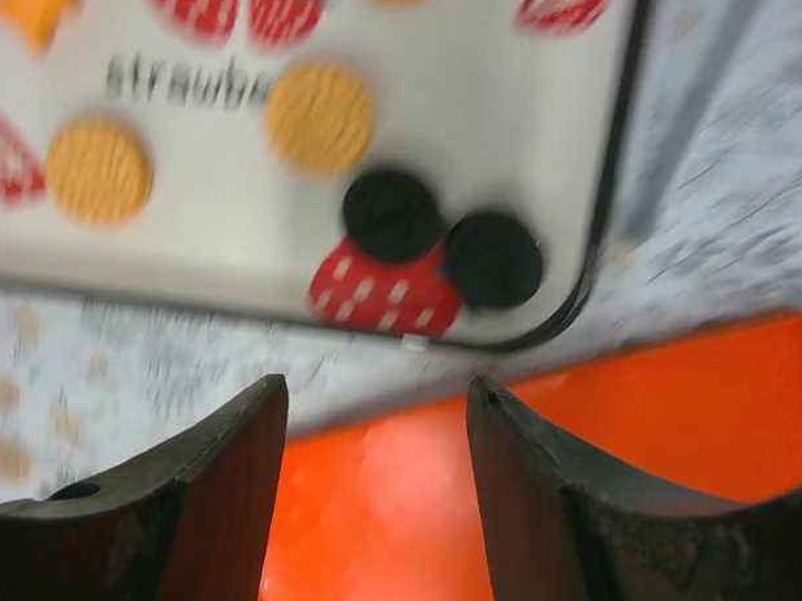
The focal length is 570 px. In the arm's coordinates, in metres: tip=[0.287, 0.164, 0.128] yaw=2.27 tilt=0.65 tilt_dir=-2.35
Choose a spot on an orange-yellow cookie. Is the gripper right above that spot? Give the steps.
Orange-yellow cookie: pixel (320, 112)
Going straight down, the gripper lands at: (398, 293)
Error right in the picture ≈ -0.034 m
Error up in the picture ≈ 0.084 m
Picture right, in the arm's axes = (cos(yaw), sin(yaw)) = (cos(2.27), sin(2.27)) = (-0.644, 0.765)
Picture up, in the arm's axes = (-sin(yaw), cos(yaw)) = (-0.765, -0.644)
Move = error right · picture right + error up · picture up = -0.034 · (-0.644, 0.765) + 0.084 · (-0.765, -0.644) = (-0.042, -0.080) m
New position = tip + move = (0.287, 0.164) + (-0.042, -0.080) = (0.245, 0.084) m
Distance to move = √((-0.042)² + (-0.080)²) = 0.090 m
Lined up (within 0.02 m)? 0.090 ≥ 0.02, so no
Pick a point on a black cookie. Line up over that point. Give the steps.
Black cookie: pixel (390, 209)
Going straight down, the gripper lands at: (398, 293)
Error right in the picture ≈ -0.004 m
Error up in the picture ≈ 0.041 m
Picture right, in the arm's axes = (cos(yaw), sin(yaw)) = (cos(2.27), sin(2.27)) = (-0.644, 0.765)
Picture up, in the arm's axes = (-sin(yaw), cos(yaw)) = (-0.765, -0.644)
Move = error right · picture right + error up · picture up = -0.004 · (-0.644, 0.765) + 0.041 · (-0.765, -0.644) = (-0.029, -0.029) m
New position = tip + move = (0.287, 0.164) + (-0.029, -0.029) = (0.258, 0.135) m
Distance to move = √((-0.029)² + (-0.029)²) = 0.041 m
Lined up to begin with (within 0.02 m)? 0.041 ≥ 0.02, so no
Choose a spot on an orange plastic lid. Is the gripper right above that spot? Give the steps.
Orange plastic lid: pixel (718, 407)
Going straight down, the gripper lands at: (398, 293)
Error right in the picture ≈ 0.157 m
Error up in the picture ≈ -0.057 m
Picture right, in the arm's axes = (cos(yaw), sin(yaw)) = (cos(2.27), sin(2.27)) = (-0.644, 0.765)
Picture up, in the arm's axes = (-sin(yaw), cos(yaw)) = (-0.765, -0.644)
Move = error right · picture right + error up · picture up = 0.157 · (-0.644, 0.765) + (-0.057) · (-0.765, -0.644) = (-0.058, 0.157) m
New position = tip + move = (0.287, 0.164) + (-0.058, 0.157) = (0.229, 0.321) m
Distance to move = √((-0.058)² + 0.157²) = 0.167 m
Lined up (within 0.02 m)? 0.167 ≥ 0.02, so no
